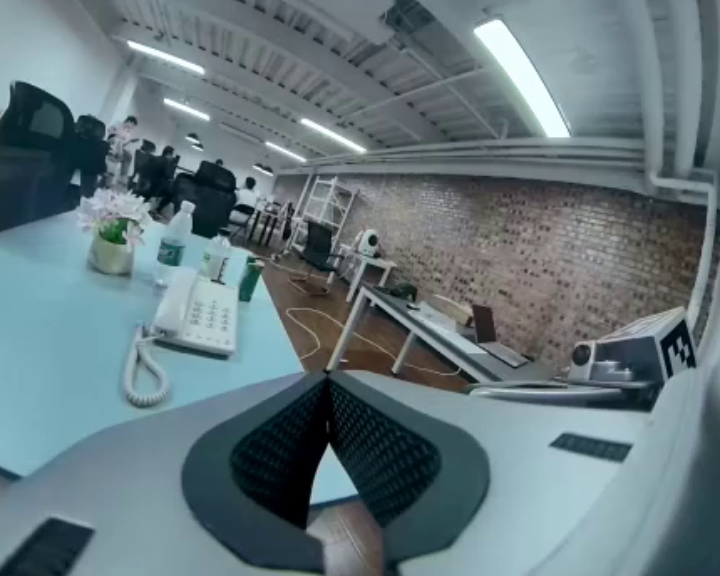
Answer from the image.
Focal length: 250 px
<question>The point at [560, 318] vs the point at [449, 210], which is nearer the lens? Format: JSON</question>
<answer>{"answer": "point at [560, 318]"}</answer>
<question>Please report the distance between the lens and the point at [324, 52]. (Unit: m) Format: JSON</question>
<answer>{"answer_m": 2.00}</answer>
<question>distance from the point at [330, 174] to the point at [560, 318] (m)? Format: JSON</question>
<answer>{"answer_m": 4.85}</answer>
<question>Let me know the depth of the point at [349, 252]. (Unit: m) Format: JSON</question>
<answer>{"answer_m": 3.79}</answer>
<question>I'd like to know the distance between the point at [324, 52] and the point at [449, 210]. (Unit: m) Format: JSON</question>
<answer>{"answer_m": 2.54}</answer>
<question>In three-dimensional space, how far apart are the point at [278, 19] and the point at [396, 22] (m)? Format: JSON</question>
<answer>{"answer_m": 1.36}</answer>
